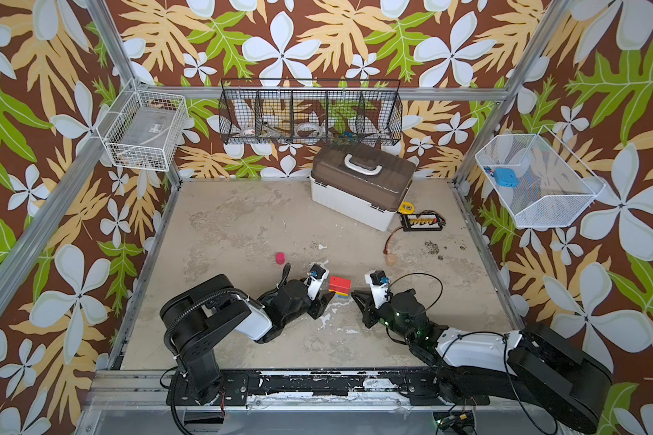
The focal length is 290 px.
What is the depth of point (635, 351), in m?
0.587
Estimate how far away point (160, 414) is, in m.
0.722
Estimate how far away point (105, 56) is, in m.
0.821
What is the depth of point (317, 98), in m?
0.948
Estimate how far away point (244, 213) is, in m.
1.118
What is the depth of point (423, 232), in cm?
106.7
